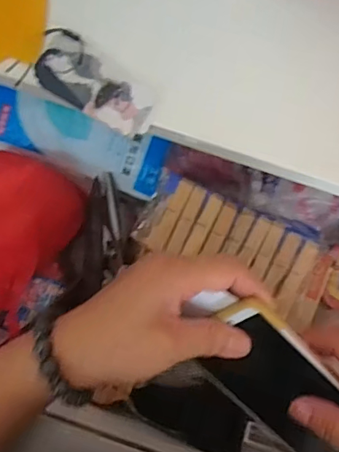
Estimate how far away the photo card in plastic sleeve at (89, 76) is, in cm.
38.5
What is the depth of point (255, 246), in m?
0.42
